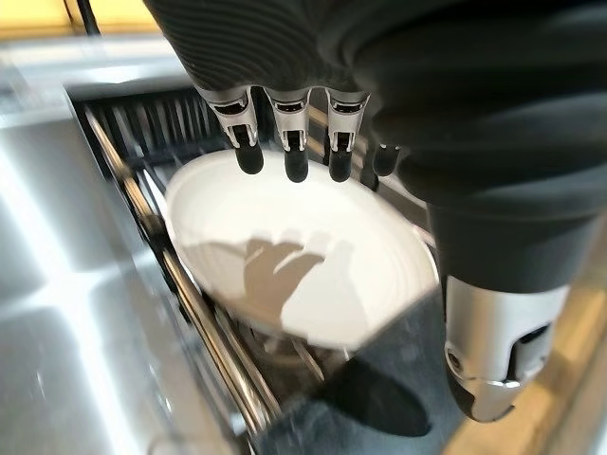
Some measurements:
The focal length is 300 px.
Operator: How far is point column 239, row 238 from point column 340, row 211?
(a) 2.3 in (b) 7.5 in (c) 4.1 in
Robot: (c) 4.1 in
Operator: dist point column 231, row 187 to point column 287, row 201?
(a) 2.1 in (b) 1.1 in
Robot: (a) 2.1 in
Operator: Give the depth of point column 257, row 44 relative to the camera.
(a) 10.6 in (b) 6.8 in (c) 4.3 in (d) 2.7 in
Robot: (d) 2.7 in
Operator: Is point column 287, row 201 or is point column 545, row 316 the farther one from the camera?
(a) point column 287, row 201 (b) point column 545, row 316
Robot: (a) point column 287, row 201
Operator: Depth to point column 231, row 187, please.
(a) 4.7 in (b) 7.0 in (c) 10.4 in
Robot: (c) 10.4 in
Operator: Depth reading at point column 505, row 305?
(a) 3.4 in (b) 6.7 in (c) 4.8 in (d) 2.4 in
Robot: (d) 2.4 in
